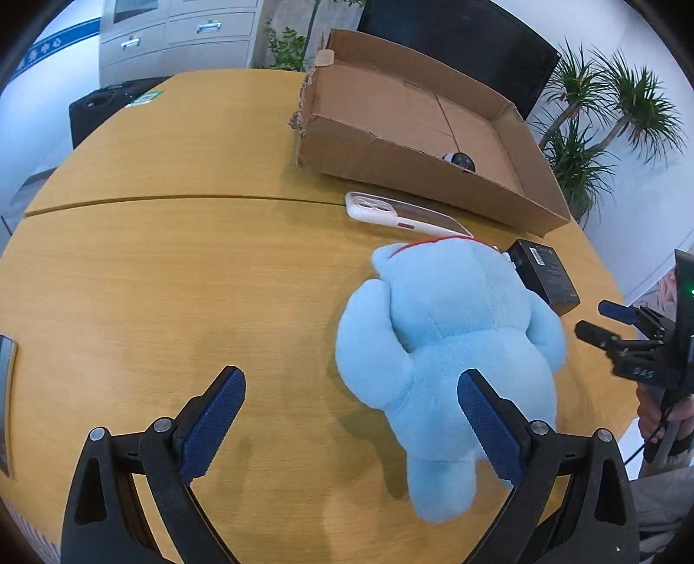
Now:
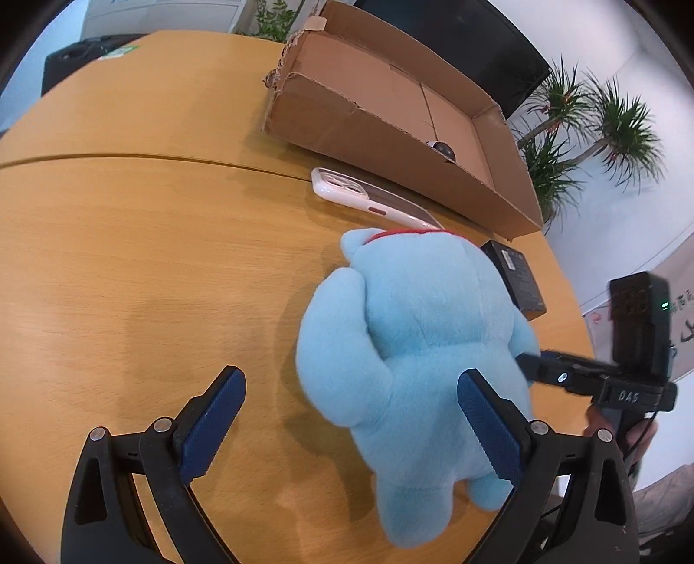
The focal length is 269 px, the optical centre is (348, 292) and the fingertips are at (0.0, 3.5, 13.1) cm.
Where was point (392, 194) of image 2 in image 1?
[421, 207]
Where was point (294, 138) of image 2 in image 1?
[324, 169]
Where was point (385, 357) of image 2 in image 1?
[410, 350]
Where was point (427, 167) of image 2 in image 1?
[448, 180]
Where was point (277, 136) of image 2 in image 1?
[309, 168]
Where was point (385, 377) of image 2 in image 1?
[407, 366]
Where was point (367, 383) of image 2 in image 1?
[392, 372]
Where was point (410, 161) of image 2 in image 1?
[431, 176]
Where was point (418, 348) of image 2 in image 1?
[435, 339]
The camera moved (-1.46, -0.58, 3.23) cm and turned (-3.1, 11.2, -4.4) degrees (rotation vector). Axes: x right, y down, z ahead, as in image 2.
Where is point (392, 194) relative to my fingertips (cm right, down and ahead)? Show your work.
Same point in image 1: (421, 207)
Lens distortion: too large to triangulate
Depth by eye ~ 29.8 cm
Right of the camera ~ 5.3 cm
Down from the camera ~ -11.6 cm
From the fingertips = (right, down, depth) - fingertips = (5.3, -11.6, 29.8) - (0.0, 3.5, 13.1) = (5.3, -15.1, 16.7) cm
Between the fingers? no
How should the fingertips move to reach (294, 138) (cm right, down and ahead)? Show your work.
Same point in image 1: (324, 169)
Lens distortion: too large to triangulate
Depth by eye ~ 22.0 cm
Right of the camera ~ -5.1 cm
Down from the camera ~ -14.6 cm
From the fingertips = (right, down, depth) - fingertips = (-5.1, -14.6, 22.0) - (0.0, 3.5, 13.1) = (-5.1, -18.1, 8.9) cm
Between the fingers? no
